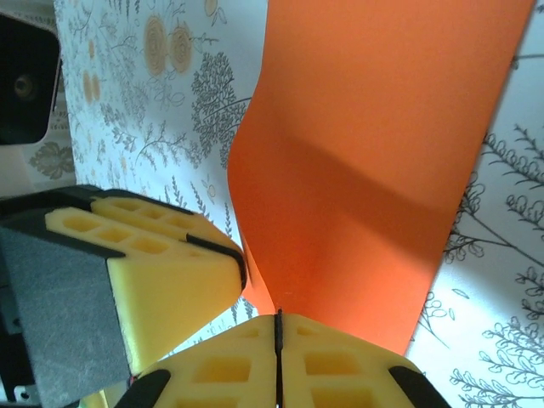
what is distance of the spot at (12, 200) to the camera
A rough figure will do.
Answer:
11cm
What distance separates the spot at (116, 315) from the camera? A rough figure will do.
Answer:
9cm
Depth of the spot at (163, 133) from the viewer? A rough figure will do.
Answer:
25cm
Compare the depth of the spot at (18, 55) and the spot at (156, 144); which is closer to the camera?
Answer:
The spot at (18, 55)
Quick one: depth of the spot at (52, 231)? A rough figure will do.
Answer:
9cm
